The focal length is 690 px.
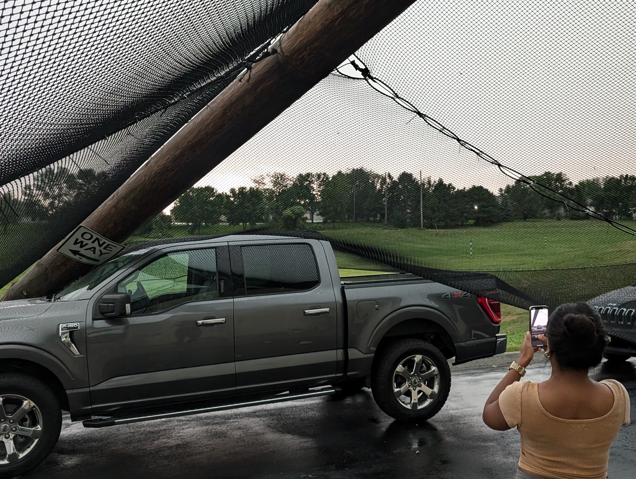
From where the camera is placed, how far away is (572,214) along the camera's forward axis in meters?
4.79

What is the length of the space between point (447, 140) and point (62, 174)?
8.56ft

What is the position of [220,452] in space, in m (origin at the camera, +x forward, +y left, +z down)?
(6.56, 0.89, 1.96)

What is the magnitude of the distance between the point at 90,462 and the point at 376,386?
274cm

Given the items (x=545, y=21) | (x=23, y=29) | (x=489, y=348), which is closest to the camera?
(x=23, y=29)

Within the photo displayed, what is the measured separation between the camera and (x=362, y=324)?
7.06 m

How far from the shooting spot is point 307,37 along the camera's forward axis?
3682mm

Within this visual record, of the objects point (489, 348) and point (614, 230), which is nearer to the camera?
point (614, 230)

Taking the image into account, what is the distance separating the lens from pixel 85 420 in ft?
20.6

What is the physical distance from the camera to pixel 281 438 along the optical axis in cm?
694

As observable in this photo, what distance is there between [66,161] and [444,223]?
2651mm

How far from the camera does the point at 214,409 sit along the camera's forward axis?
656cm

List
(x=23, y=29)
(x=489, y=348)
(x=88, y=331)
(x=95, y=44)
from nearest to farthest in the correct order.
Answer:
1. (x=23, y=29)
2. (x=95, y=44)
3. (x=88, y=331)
4. (x=489, y=348)

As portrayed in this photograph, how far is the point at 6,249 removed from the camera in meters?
4.08

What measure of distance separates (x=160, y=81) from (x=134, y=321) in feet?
10.2

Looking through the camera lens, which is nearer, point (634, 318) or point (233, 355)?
point (233, 355)

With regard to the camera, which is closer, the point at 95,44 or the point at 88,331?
the point at 95,44

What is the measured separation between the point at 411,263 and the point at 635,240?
5.55 ft

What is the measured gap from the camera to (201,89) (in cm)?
429

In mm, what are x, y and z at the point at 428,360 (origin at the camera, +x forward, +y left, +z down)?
(7199, -1158, 1261)

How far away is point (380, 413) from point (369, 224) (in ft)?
10.2

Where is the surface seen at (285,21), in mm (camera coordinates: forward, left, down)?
(3902, 185, -1254)

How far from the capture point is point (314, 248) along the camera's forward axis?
7.36 m
